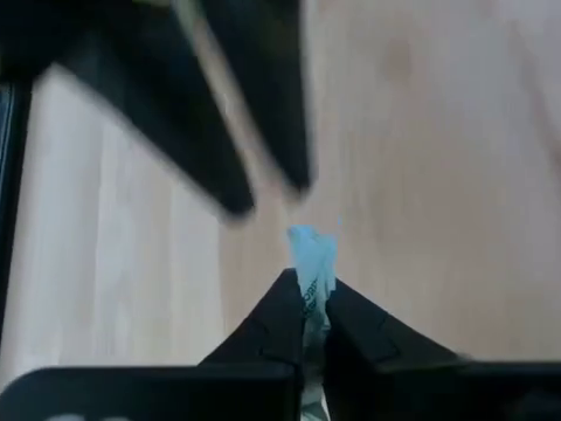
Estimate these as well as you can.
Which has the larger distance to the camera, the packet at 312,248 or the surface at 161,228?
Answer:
the surface at 161,228
